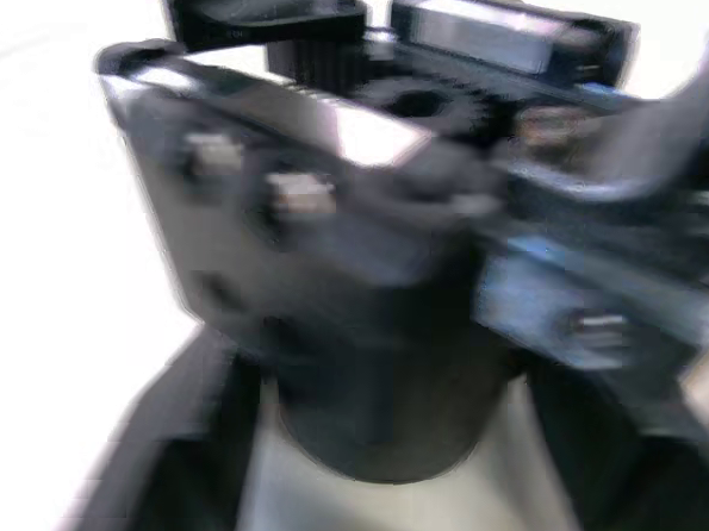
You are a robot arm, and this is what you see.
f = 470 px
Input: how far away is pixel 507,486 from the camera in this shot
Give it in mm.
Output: Approx. 88 millimeters
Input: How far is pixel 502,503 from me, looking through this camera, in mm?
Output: Approx. 86 millimeters
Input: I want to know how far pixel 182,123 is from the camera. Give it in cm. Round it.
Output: Approx. 6 centimeters
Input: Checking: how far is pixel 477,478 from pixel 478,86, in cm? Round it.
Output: Approx. 7 centimeters
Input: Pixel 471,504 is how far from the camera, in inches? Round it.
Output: Approx. 3 inches
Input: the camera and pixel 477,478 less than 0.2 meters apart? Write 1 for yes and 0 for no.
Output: 1
